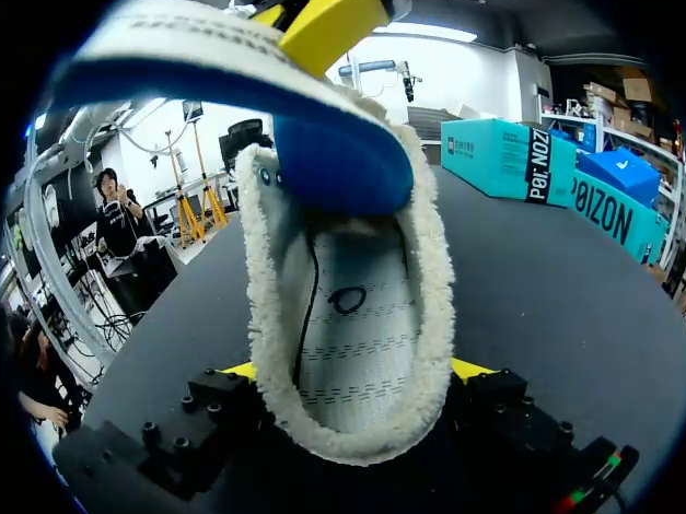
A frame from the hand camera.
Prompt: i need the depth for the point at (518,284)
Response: Around 14.4 cm.

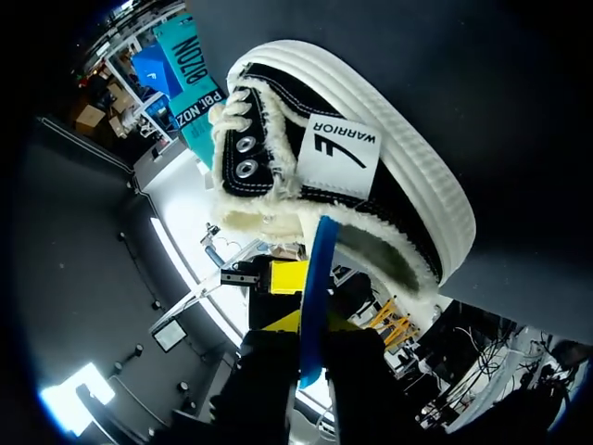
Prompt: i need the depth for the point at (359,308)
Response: Around 194.0 cm.

